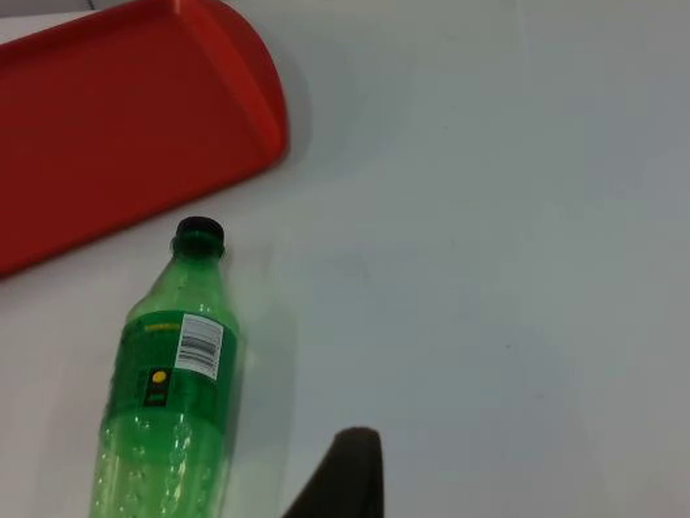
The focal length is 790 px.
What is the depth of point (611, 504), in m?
0.399
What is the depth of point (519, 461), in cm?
41.7
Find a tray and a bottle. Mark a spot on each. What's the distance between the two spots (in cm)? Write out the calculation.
Tray: pixel (140, 105), depth ≈ 62.8 cm
Bottle: pixel (163, 444), depth ≈ 38.0 cm
Gap in the image plane ≈ 23.2 cm
Depth gap = 62.8 − 38.0 = 24.8 cm
Straight-line distance = √(gap in the image plane² + depth gap²) = √(23.2² + 24.8²) = 34.0 cm
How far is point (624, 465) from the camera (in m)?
0.412
